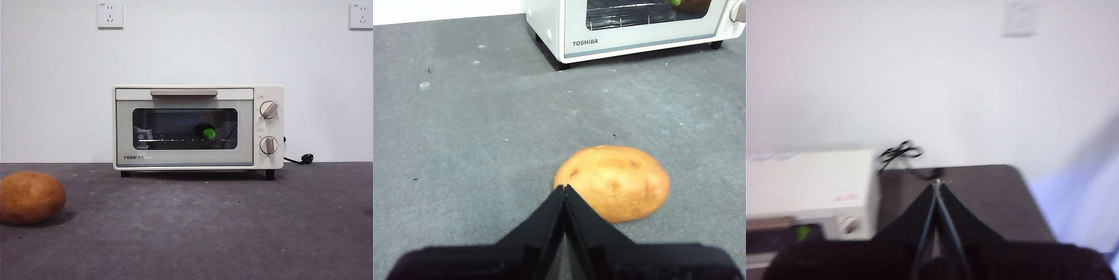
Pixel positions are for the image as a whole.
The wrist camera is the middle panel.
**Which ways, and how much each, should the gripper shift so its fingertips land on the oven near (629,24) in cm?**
10.2 to the right, 9.6 up, 34.9 forward

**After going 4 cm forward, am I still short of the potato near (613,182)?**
yep

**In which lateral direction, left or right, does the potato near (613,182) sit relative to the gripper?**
right

